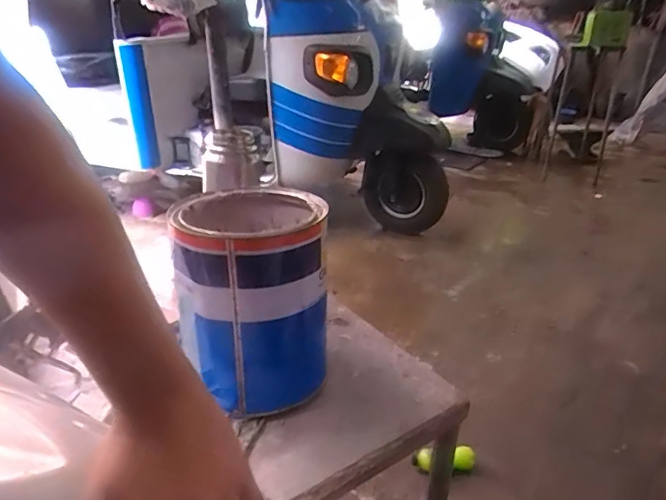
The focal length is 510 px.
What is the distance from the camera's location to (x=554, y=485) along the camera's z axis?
1.38 m

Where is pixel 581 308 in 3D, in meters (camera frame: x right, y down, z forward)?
(0.997, 0.234, 2.044)

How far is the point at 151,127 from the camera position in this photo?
8.660 feet

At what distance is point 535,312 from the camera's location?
6.596 ft

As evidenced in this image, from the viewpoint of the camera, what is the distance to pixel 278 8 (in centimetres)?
228.6

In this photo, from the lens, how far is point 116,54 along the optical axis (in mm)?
2391

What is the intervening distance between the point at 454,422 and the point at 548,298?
169.0 centimetres

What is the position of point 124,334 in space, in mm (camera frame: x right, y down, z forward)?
(-141, 57, 346)

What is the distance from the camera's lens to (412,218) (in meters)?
2.69

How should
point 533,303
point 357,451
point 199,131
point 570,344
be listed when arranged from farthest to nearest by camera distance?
point 199,131, point 533,303, point 570,344, point 357,451

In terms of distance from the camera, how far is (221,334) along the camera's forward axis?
51.7 centimetres

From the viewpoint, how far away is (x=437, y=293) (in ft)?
7.38

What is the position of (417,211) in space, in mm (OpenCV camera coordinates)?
(427, -198, 2587)

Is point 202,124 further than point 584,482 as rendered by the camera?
Yes

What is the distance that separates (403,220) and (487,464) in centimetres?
151.3

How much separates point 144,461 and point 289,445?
0.697 feet

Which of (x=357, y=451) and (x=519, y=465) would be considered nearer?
(x=357, y=451)

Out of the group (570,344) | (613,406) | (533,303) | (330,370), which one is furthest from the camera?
(533,303)

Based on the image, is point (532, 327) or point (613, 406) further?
point (532, 327)

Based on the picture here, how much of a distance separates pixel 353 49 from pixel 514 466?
167.9 cm

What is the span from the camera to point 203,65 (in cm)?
273.5

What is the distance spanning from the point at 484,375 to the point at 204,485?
1.55m

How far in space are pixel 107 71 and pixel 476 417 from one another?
2337 millimetres
